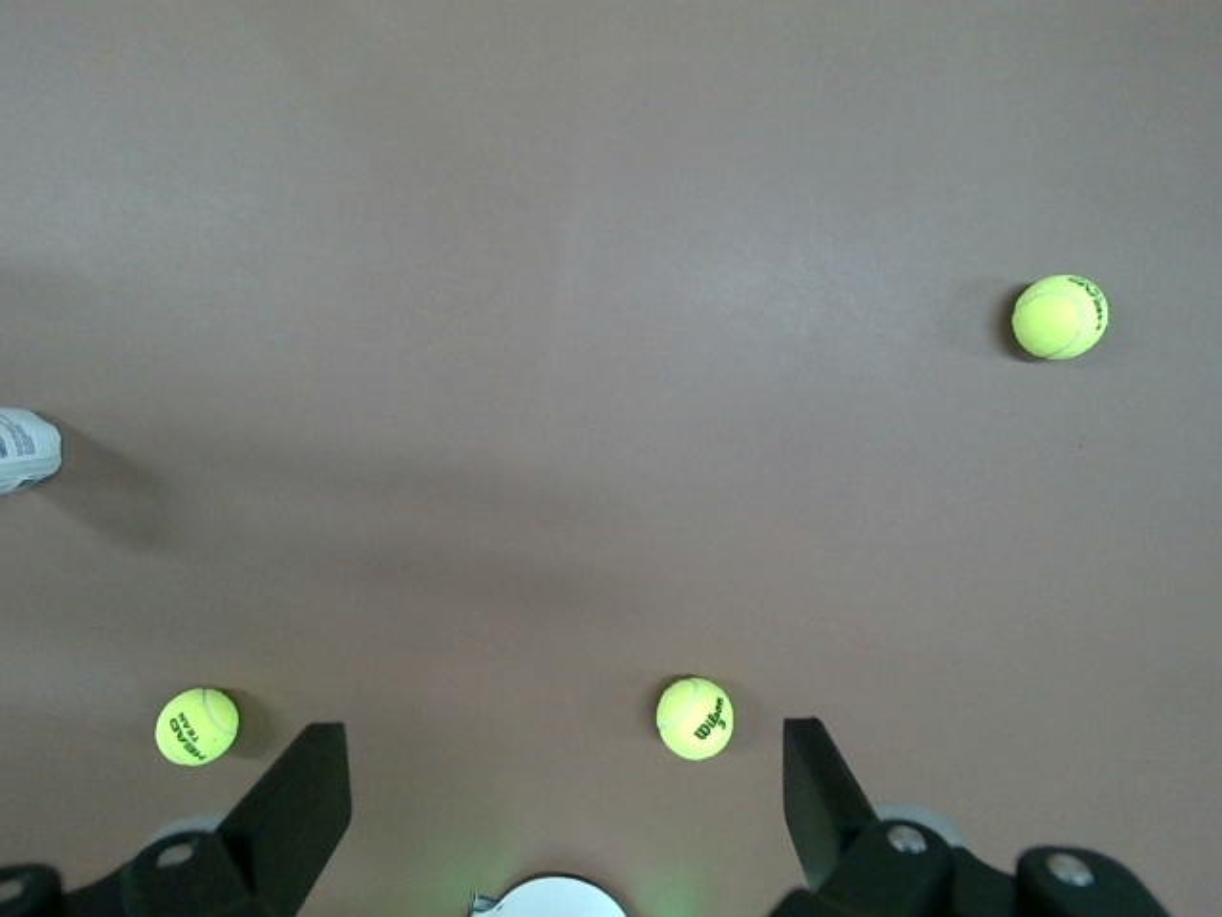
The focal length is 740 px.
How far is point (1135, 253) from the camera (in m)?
0.61
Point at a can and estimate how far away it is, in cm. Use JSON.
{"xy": [27, 449], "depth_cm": 64.1}
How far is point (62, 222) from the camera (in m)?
0.66
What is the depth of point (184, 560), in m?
0.70
